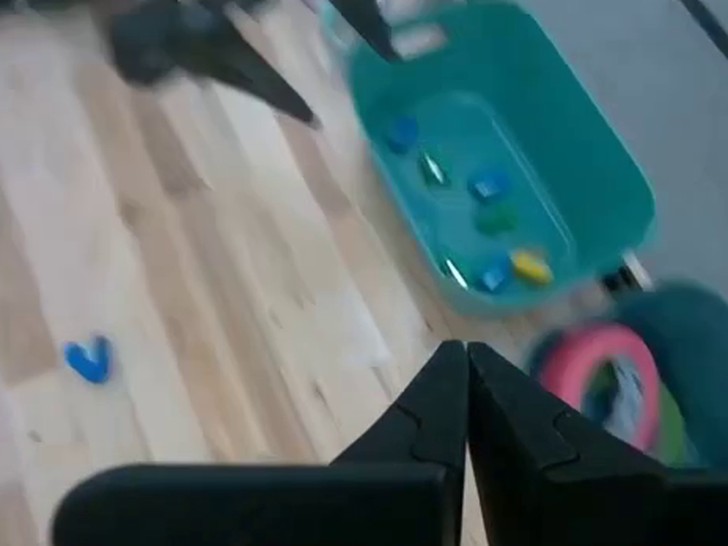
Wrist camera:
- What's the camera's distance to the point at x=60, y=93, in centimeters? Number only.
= 56.7
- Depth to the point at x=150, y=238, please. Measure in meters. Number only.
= 0.512
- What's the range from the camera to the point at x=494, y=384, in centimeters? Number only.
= 8.0
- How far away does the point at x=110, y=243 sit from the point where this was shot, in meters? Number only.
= 0.511
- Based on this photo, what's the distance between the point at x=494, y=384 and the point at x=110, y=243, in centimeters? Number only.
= 50.4
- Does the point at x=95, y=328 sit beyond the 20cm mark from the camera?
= Yes
